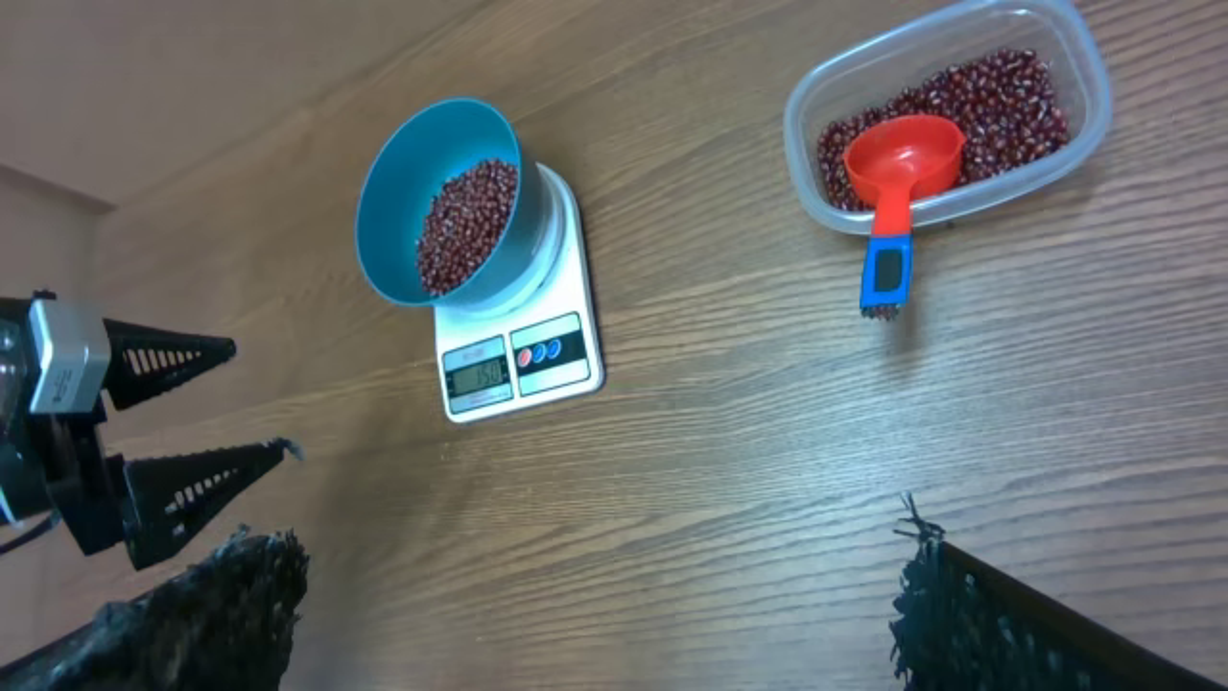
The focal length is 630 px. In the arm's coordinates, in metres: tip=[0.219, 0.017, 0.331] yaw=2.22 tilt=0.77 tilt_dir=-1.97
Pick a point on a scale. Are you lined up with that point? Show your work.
Scale: at (519, 348)
Where the gripper would land if lowered straight down: (847, 504)
Offset right in the picture ≈ -0.245 m
Offset up in the picture ≈ 0.121 m
Picture right, in the arm's axes = (cos(yaw), sin(yaw)) = (cos(2.22), sin(2.22)) = (-0.605, 0.797)
Picture up, in the arm's axes = (-sin(yaw), cos(yaw)) = (-0.797, -0.605)
Move = offset right * picture right + offset up * picture up = -0.245 * (-0.605, 0.797) + 0.121 * (-0.797, -0.605) = (0.052, -0.268) m
Goal = tip + move = (0.219, 0.017) + (0.052, -0.268) = (0.271, -0.251) m
Distance to move = sqrt(0.052^2 + (-0.268)^2) = 0.273 m
Lined up (within 0.02 m)? 0.273 >= 0.02, so no
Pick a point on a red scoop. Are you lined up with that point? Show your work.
Red scoop: at (902, 156)
Where the gripper would land if lowered straight down: (847, 504)
Offset right in the picture ≈ 0.052 m
Offset up in the picture ≈ 0.216 m
Picture right, in the arm's axes = (cos(yaw), sin(yaw)) = (cos(2.22), sin(2.22)) = (-0.605, 0.797)
Picture up, in the arm's axes = (-sin(yaw), cos(yaw)) = (-0.797, -0.605)
Move = offset right * picture right + offset up * picture up = 0.052 * (-0.605, 0.797) + 0.216 * (-0.797, -0.605) = (-0.204, -0.089) m
Goal = tip + move = (0.219, 0.017) + (-0.204, -0.089) = (0.015, -0.072) m
Distance to move = sqrt((-0.204)^2 + (-0.089)^2) = 0.223 m
Lined up (within 0.02 m)? 0.223 >= 0.02, so no
